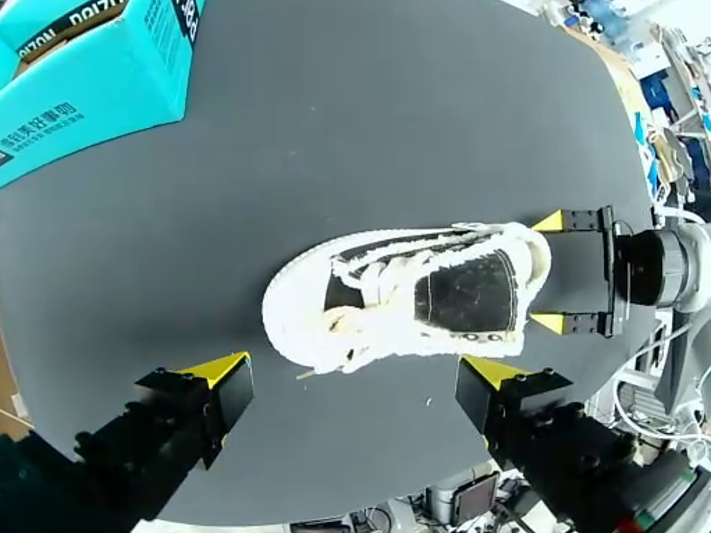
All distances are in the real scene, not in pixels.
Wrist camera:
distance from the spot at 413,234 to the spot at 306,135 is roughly 0.130m
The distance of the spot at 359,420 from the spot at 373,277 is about 0.162m.
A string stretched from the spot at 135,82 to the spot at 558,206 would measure 0.464m.
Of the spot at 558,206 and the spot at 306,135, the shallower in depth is the spot at 306,135.
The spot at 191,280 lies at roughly 0.226m from the camera.
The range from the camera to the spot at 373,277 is 0.181m.
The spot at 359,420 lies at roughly 0.257m from the camera.
